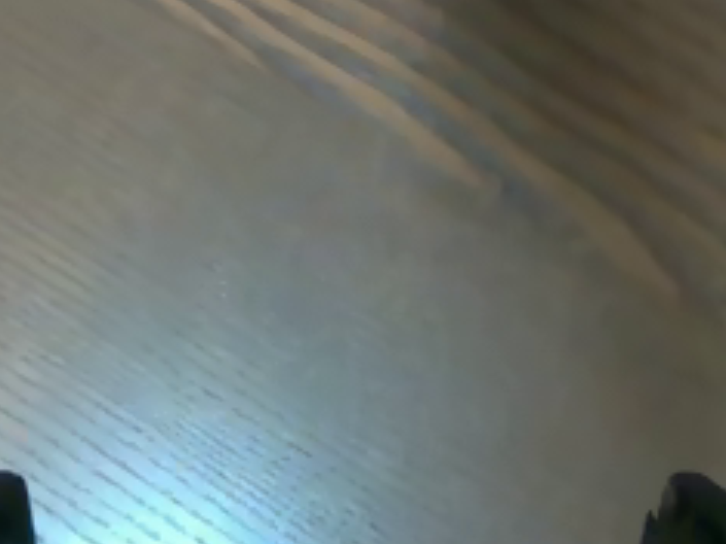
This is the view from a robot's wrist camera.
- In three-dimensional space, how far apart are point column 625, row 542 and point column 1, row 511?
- It's about 9.2 in.
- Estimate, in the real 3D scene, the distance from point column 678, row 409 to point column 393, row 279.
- I'd say 3.5 in.
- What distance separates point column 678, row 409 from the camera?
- Looks like 11.5 in.
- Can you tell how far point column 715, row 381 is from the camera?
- About 11.5 in.
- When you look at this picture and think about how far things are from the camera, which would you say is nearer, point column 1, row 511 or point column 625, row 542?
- Point column 1, row 511, I think.
